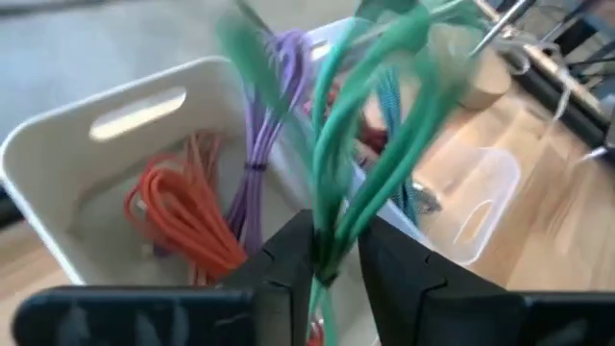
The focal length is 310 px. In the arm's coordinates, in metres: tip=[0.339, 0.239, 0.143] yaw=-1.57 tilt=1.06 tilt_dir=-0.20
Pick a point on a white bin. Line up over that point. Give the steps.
White bin: pixel (58, 164)
Going straight down, the gripper lands at: (338, 230)
Offset right in the picture: about -0.127 m
Offset up in the picture: about 0.053 m
Picture right, in the arm's axes = (cos(yaw), sin(yaw)) = (cos(-1.57), sin(-1.57)) = (0.001, -1.000)
Picture up, in the arm's axes = (-sin(yaw), cos(yaw)) = (1.000, 0.001)
Move = offset right * picture right + offset up * picture up = -0.127 * (0.001, -1.000) + 0.053 * (1.000, 0.001) = (0.053, 0.127) m
Goal = tip + move = (0.339, 0.239) + (0.053, 0.127) = (0.392, 0.366) m
Distance to move = sqrt(0.053^2 + 0.127^2) = 0.138 m
Lined up already (within 0.02 m)? 0.138 >= 0.02, so no
